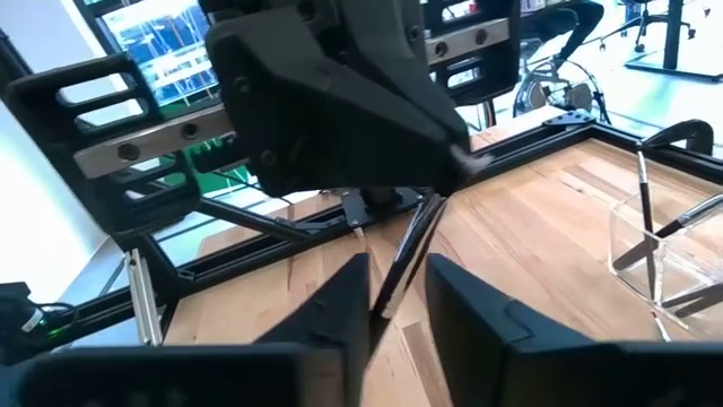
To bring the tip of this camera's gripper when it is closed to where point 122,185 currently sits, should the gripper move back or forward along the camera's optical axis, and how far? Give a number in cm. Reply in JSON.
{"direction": "forward", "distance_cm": 2.0}

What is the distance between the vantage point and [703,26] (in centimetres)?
300.0

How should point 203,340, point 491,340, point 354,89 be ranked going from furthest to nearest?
point 203,340 → point 354,89 → point 491,340

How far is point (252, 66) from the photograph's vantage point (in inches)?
4.24

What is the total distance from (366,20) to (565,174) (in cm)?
51.6

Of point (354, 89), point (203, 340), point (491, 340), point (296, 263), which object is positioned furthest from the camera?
point (296, 263)

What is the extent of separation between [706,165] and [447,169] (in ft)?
1.75

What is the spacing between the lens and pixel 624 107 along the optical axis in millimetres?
2439

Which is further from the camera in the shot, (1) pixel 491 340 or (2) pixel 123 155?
(2) pixel 123 155

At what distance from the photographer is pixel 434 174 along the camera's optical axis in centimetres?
8.1

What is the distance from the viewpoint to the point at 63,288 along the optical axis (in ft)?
8.70

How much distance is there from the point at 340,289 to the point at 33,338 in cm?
72.5

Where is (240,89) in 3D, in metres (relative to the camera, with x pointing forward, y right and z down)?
(0.111, -0.039, -0.034)

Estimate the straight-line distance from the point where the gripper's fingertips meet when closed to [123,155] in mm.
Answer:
98

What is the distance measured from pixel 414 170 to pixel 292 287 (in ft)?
1.52

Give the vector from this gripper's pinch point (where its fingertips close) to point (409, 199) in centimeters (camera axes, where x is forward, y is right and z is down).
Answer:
(47.0, 5.4, -2.6)

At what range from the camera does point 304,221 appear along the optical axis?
61.9 centimetres

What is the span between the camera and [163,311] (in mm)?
560

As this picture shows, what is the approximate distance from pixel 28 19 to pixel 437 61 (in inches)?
138.81

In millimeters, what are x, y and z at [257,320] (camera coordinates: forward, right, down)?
(477, -145, 152)

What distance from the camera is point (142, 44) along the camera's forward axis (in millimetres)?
2957

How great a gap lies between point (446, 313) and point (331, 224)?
1.656 ft

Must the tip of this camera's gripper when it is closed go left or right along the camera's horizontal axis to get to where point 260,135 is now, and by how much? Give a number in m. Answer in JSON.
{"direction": "left", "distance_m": 0.045}

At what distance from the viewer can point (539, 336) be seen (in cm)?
6.1

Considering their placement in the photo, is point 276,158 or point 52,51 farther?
point 52,51

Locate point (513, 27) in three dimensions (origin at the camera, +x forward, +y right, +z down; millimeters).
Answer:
(157, 62, -76)

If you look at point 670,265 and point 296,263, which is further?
point 296,263
